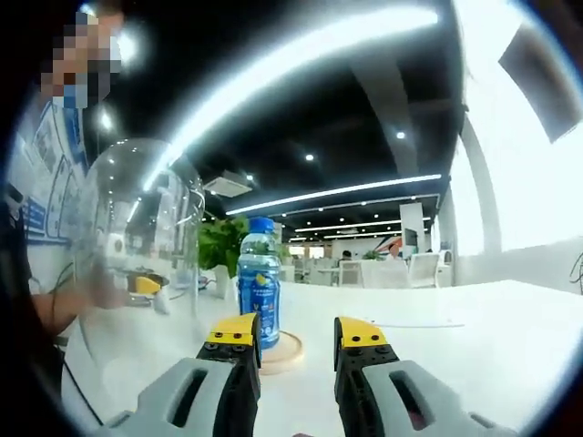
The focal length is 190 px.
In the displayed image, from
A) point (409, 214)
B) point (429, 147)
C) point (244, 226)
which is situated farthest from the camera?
point (409, 214)

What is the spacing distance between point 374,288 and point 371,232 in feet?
13.534

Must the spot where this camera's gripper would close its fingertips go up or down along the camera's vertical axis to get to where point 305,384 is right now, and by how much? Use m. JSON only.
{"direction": "down", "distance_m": 0.137}

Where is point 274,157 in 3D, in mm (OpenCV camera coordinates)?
(-447, -1223, 3374)

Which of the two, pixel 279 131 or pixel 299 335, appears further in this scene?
pixel 279 131

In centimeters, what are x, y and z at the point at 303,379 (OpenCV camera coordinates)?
(0.6, 19.5, 18.6)

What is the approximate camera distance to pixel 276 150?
318.5 cm

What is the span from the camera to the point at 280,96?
2.109 m

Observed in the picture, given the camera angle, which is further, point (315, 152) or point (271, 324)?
point (315, 152)

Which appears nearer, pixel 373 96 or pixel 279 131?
pixel 373 96

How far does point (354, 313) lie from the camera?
51.9 cm

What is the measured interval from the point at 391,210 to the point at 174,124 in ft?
18.506

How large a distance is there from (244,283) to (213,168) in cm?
402.2

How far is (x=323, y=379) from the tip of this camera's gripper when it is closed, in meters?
0.153

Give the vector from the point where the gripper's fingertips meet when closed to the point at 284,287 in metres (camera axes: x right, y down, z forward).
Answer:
(-0.094, 0.304, 0.940)

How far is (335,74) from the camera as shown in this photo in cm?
172.8

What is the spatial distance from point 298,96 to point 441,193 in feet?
13.765

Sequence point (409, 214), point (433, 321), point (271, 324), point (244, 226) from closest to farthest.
point (271, 324) → point (433, 321) → point (244, 226) → point (409, 214)

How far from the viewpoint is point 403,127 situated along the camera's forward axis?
2303 mm

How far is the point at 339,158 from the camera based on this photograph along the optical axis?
130.09 inches

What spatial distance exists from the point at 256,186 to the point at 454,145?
4.223m

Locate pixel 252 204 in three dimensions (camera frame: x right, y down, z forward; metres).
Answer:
(-1.219, -0.535, 4.980)

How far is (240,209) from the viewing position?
16.999ft

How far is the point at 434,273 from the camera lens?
1774 millimetres

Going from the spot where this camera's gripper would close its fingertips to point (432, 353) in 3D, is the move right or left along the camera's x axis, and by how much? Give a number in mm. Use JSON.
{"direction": "right", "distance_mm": 198}

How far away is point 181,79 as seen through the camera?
1.557m

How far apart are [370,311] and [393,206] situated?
512.7 cm
